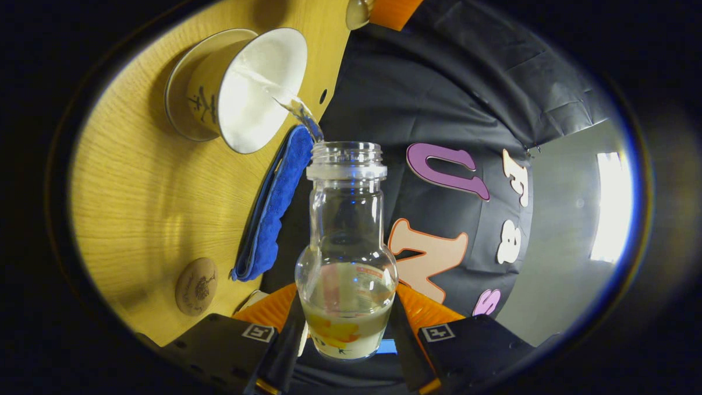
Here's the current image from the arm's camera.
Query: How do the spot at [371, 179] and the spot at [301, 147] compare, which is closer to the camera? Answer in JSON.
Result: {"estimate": "spot at [371, 179]"}
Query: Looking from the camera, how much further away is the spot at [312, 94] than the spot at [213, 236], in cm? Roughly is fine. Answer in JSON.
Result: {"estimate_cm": 24}
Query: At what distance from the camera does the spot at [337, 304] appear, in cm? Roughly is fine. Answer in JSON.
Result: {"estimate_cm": 9}
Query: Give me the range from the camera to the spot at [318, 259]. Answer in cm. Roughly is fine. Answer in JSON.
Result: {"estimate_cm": 10}
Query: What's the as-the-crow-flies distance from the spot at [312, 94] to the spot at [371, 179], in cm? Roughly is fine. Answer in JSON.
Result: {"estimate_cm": 47}
